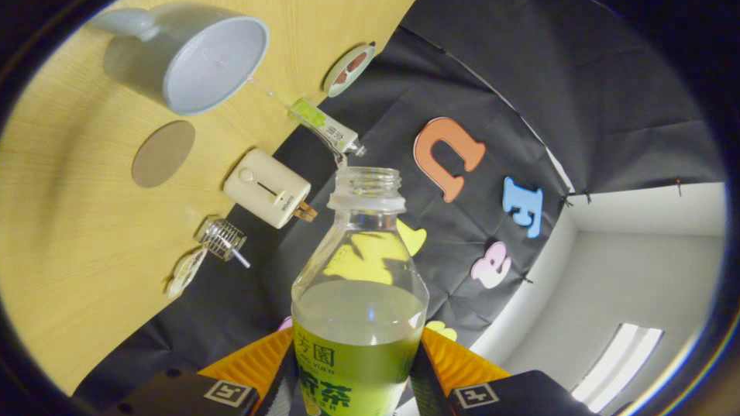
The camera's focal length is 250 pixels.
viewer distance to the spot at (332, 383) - 9 cm
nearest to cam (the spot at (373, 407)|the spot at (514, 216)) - the spot at (373, 407)
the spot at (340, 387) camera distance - 8 cm
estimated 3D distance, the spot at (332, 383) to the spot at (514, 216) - 123 cm
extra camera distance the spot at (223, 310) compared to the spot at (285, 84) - 31 cm
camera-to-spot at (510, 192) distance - 105 cm
